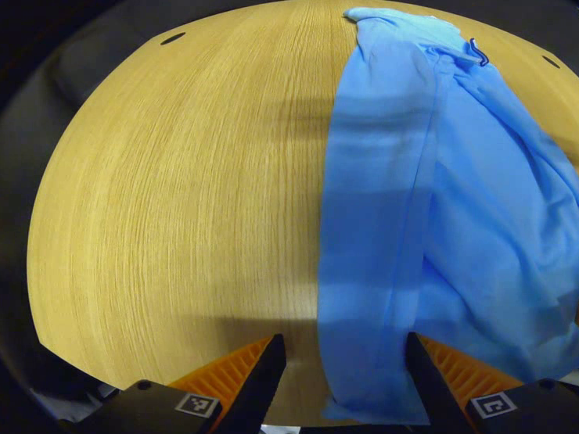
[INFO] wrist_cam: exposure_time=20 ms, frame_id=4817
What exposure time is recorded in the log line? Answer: The recorded exposure time is 20 ms.
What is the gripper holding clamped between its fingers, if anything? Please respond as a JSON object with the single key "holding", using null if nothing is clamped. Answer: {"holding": null}
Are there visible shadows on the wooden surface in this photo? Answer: Yes, soft shadows are visible.
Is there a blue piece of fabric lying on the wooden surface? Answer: Yes, there is.
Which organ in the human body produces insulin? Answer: The pancreas.
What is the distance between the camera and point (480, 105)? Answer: It's about 15.1 cm away.
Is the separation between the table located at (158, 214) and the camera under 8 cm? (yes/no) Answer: no
